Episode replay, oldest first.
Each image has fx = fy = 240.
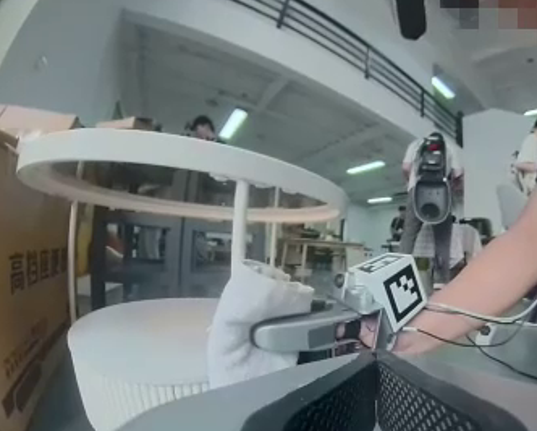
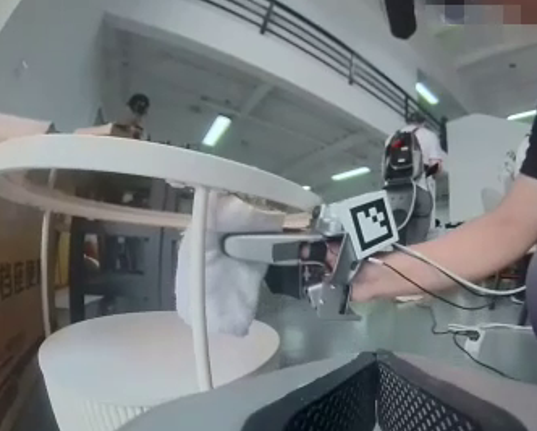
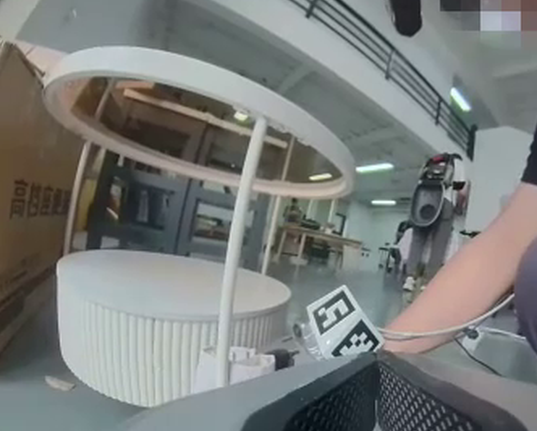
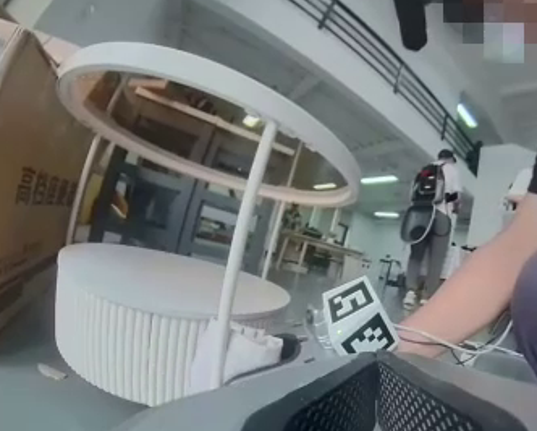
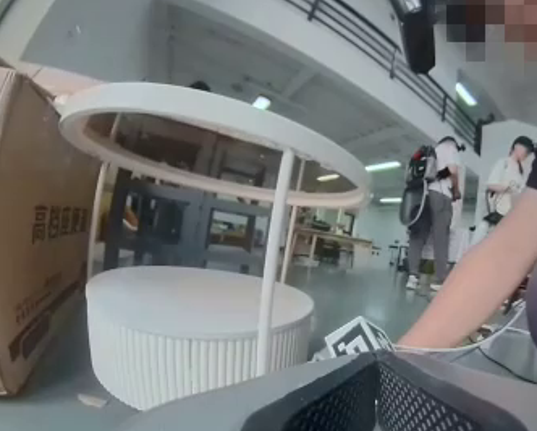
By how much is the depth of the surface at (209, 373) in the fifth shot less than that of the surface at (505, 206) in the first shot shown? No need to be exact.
24 inches
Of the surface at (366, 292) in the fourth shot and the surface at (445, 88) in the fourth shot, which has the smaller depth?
the surface at (366, 292) in the fourth shot
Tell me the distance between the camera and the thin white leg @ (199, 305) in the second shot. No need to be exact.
8 inches
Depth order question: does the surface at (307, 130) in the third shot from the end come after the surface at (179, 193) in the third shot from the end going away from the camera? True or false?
false
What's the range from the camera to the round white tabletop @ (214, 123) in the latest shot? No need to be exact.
9 inches
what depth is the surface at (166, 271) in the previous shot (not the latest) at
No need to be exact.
20 inches
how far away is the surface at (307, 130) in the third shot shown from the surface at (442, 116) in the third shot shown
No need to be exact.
229 inches
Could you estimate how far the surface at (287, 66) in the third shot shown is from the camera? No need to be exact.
141 inches
